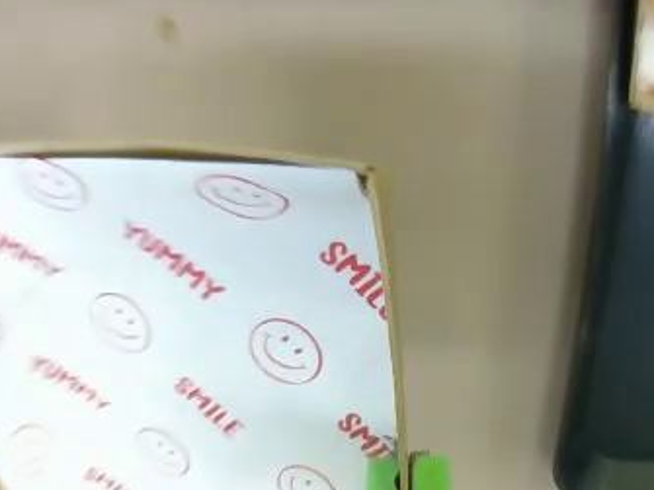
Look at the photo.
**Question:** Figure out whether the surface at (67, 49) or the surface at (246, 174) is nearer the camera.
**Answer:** It looks like the surface at (246, 174) is nearer.

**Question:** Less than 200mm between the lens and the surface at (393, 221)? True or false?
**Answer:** false

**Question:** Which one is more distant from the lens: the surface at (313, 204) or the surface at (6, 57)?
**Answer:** Looks like the surface at (6, 57).

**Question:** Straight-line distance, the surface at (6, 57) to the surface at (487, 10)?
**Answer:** About 274mm, straight-line.

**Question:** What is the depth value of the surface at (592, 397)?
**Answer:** Its depth is about 367mm.

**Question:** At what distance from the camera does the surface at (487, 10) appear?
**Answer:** Roughly 331mm.

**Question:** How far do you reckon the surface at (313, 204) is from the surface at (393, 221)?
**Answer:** I get 247mm.

